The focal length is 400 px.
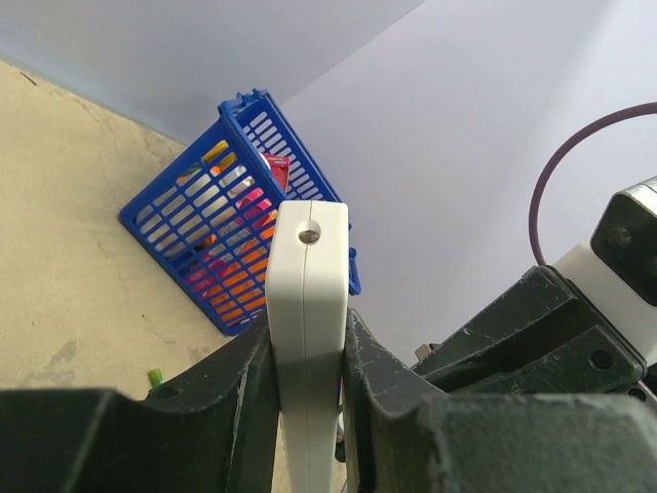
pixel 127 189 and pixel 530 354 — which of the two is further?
pixel 127 189

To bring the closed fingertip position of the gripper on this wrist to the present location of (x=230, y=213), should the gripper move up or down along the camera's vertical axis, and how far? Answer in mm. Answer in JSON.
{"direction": "up", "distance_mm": 70}

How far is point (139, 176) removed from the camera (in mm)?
603

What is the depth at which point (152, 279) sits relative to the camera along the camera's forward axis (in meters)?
0.50

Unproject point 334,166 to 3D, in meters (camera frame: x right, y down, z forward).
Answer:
(-0.002, -0.185, 0.896)

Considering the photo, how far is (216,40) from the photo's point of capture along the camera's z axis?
66.5 centimetres

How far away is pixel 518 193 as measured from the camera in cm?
79.4

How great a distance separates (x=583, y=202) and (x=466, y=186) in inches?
8.65

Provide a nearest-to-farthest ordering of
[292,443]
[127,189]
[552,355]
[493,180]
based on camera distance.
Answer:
[292,443] < [552,355] < [127,189] < [493,180]

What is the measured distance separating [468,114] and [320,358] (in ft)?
2.73

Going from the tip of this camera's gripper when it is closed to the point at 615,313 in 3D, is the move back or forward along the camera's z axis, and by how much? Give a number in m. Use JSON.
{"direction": "forward", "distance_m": 0.036}

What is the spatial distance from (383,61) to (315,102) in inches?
6.87

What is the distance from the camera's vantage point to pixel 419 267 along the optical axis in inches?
33.00

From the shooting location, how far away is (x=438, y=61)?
847mm

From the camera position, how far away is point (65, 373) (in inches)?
13.18

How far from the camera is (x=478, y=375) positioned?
0.19 m

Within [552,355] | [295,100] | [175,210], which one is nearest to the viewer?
[552,355]

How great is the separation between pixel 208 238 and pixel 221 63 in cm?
38.4

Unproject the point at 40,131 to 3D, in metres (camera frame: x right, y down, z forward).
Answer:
(-0.346, -0.138, 0.465)

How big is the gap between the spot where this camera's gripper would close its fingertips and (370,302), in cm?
72.2

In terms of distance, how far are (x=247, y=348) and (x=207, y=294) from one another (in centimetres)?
47.6

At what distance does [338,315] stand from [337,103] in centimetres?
87.8

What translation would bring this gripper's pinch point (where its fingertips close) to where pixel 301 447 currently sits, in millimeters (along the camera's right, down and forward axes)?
(-4, 47, -5)

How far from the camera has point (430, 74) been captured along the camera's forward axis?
0.85 metres

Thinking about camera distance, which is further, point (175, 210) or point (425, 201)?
point (425, 201)

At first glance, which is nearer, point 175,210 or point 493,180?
point 175,210

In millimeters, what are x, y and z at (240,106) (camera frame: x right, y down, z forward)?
(-125, -190, 530)
